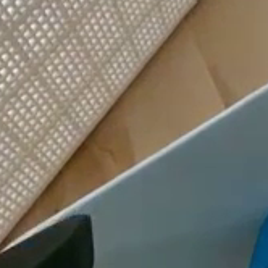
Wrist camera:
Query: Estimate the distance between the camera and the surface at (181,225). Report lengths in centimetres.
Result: approximately 14.2 centimeters
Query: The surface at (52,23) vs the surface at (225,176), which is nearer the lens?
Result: the surface at (225,176)
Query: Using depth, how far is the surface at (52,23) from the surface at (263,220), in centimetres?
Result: approximately 10.1 centimeters
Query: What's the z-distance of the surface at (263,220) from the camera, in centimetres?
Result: approximately 15.9 centimeters
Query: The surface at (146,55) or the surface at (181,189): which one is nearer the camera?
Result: the surface at (181,189)
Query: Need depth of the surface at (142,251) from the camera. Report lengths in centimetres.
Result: approximately 14.2 centimeters
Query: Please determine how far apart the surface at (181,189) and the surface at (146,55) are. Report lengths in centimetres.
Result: approximately 12.3 centimeters
